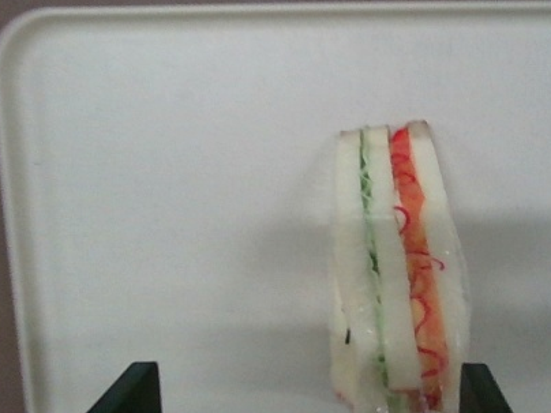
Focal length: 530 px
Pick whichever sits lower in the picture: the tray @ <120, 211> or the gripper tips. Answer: the gripper tips
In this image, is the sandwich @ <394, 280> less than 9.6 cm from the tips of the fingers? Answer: yes
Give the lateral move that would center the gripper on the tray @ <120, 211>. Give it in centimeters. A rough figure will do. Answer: left: 11 cm
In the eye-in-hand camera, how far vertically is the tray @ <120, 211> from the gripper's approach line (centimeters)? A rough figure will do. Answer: up: 3 cm
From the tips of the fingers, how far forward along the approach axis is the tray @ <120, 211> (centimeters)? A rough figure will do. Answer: 13 cm
